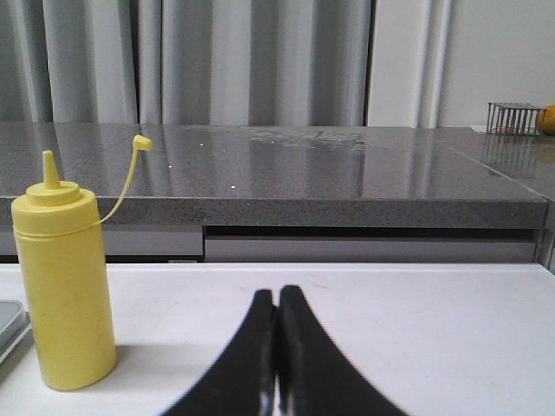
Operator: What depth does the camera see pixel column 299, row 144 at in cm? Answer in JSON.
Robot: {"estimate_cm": 93.0}
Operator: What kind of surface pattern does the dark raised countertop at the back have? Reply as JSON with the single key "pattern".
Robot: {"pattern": "speckled"}
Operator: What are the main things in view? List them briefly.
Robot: Yellow squeeze bottle, white surface, dark speckled countertop, grey curtain, black gripper tips
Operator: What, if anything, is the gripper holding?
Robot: Nothing
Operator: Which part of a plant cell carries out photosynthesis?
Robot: The chloroplast
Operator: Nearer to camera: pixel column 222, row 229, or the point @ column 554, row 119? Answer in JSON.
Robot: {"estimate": "pixel column 222, row 229"}
